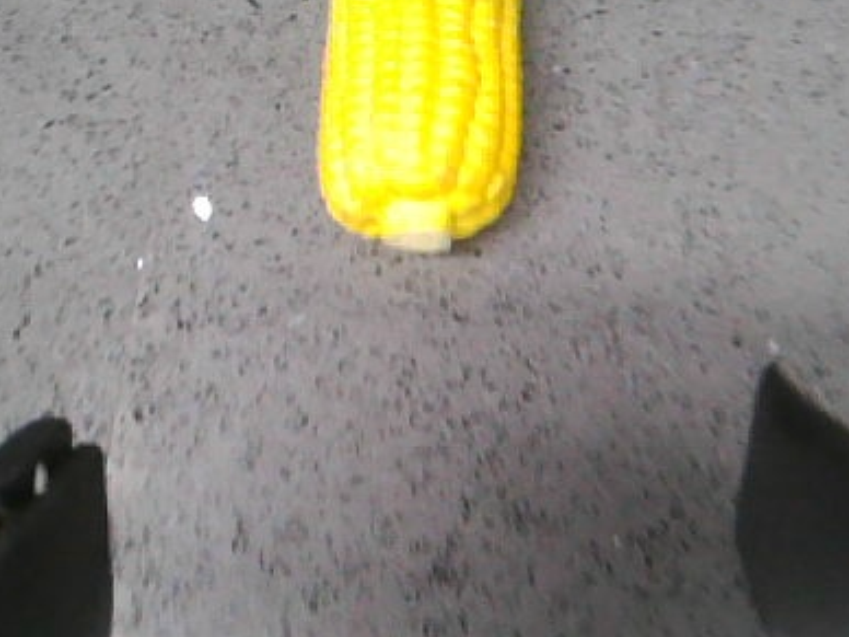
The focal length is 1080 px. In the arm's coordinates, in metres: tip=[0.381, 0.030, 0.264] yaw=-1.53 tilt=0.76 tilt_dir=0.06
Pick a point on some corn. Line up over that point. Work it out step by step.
Corn: pixel (421, 71)
Spot straight below the gripper: (436, 577)
Gap right in the picture ≈ 0.000 m
Gap up in the picture ≈ 0.108 m
Picture right, in the arm's axes = (cos(yaw), sin(yaw)) = (cos(-1.53), sin(-1.53)) = (0.041, -0.999)
Picture up, in the arm's axes = (-sin(yaw), cos(yaw)) = (0.999, 0.041)
Move = gap right × picture right + gap up × picture up = 0.000 × (0.041, -0.999) + 0.108 × (0.999, 0.041) = (0.108, 0.004) m
Goal = tip + move = (0.381, 0.030) + (0.108, 0.004) = (0.489, 0.034) m
Length of the move = √(0.108² + 0.004²) = 0.108 m
Lined up before moving (within 0.02 m)? 0.108 ≥ 0.02, so no
